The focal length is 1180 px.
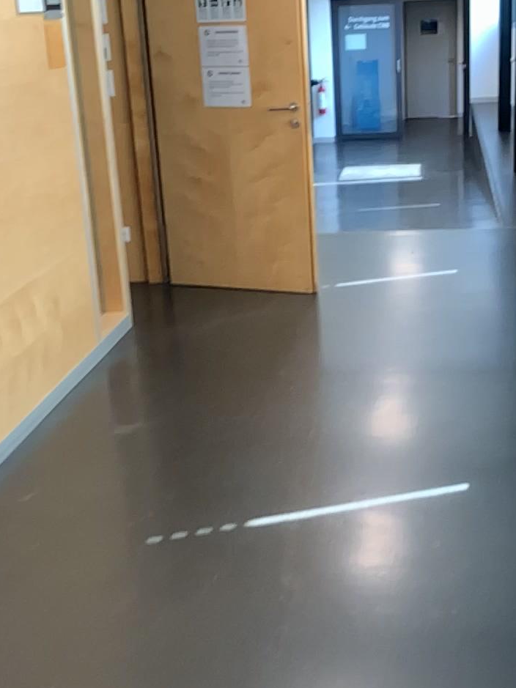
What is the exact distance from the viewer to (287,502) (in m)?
3.87

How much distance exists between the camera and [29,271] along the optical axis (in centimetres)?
477

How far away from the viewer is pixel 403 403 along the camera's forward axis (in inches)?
184

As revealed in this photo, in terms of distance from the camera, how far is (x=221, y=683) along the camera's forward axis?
9.43 ft

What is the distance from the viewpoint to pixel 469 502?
376cm

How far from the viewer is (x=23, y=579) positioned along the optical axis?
3462 mm

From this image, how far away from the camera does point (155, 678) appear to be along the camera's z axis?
292cm
